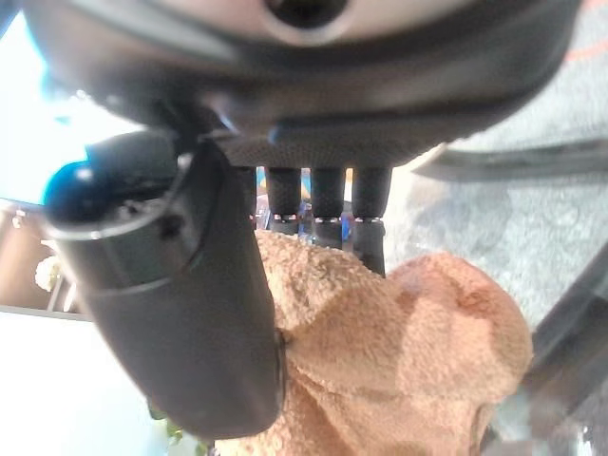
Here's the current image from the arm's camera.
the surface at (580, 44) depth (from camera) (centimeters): 25
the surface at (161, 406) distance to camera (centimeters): 7
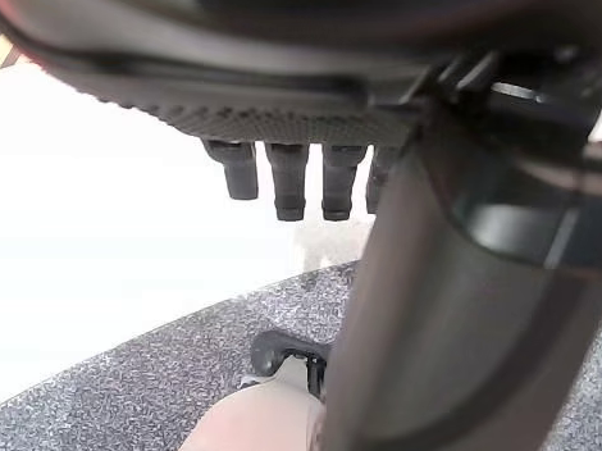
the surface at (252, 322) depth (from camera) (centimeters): 52
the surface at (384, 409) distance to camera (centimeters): 6
